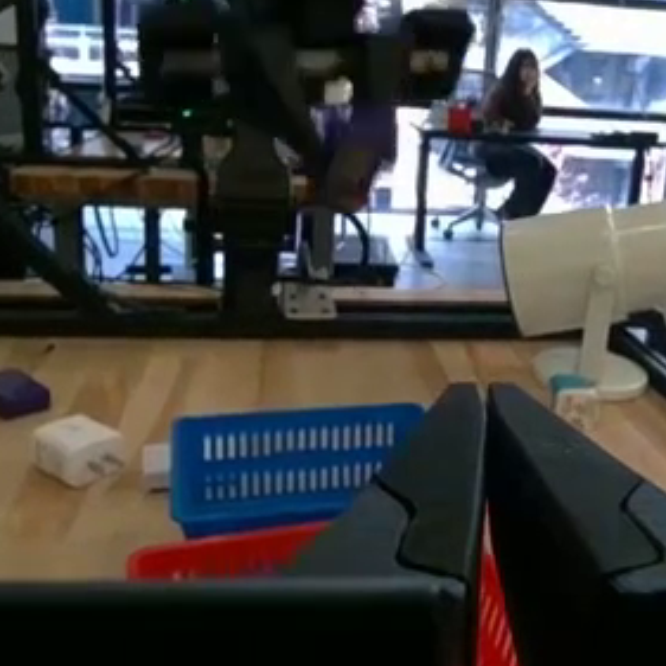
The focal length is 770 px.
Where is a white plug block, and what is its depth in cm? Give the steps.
Position in the image: (79, 444)
Opposite edges: (36, 451), (119, 451)
Size in pixels = 119 - 36 = 83 px
True size ≈ 5.1 cm
Distance from the camera = focal length * true size / size in pixels = 770 * 5.1 / 83 = 47.3 cm
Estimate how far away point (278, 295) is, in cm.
78.7
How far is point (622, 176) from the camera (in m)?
4.32
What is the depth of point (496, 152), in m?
4.02
